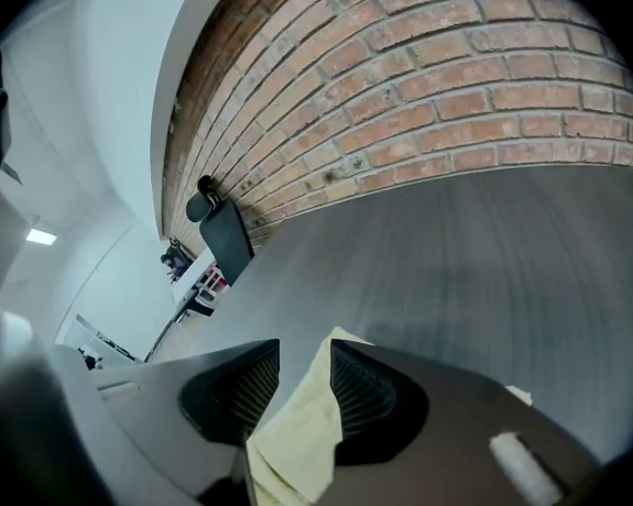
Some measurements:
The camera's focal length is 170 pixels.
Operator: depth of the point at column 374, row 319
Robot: 8.1 inches
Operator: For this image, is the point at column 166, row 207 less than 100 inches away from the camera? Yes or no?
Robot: yes
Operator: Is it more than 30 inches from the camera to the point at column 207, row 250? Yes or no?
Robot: yes
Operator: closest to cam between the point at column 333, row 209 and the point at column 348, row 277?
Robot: the point at column 348, row 277
